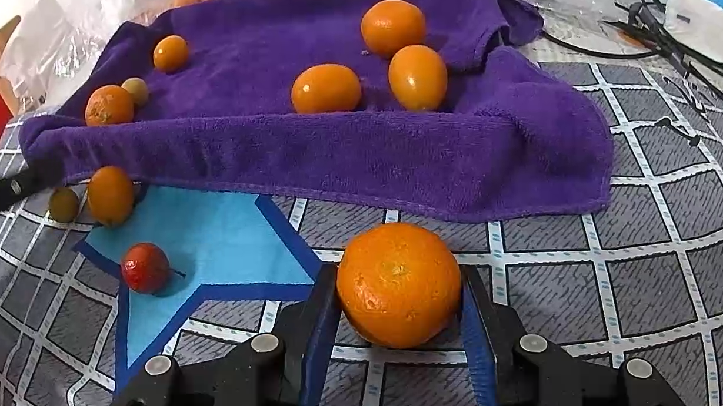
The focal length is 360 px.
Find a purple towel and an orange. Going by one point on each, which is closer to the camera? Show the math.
Purple towel: pixel (514, 141), depth ≈ 13.3 cm
Orange: pixel (396, 277), depth ≈ 9.9 cm
Compare the depths: 9.9 < 13.3
Closer to the camera: orange
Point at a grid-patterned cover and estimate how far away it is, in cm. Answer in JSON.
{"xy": [703, 271], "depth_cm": 11.0}
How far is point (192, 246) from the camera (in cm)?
14.8
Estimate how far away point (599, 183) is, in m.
0.144
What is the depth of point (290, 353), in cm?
7.5
